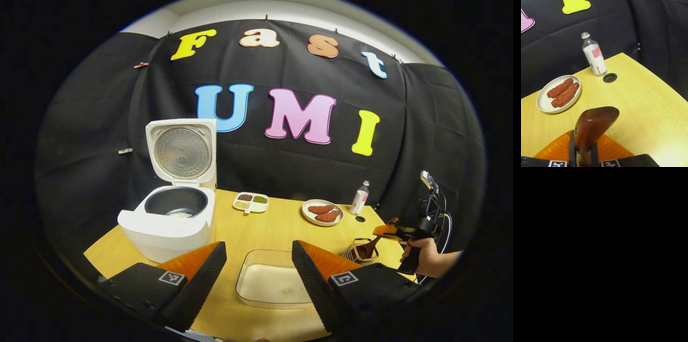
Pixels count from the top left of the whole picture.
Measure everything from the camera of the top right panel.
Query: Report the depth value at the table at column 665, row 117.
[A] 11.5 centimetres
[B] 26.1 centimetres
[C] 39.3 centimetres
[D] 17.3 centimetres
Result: [B] 26.1 centimetres
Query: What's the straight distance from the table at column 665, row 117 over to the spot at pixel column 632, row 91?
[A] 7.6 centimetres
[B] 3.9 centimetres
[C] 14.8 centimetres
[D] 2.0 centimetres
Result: [C] 14.8 centimetres
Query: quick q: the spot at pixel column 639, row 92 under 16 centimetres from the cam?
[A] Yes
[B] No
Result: [B] No
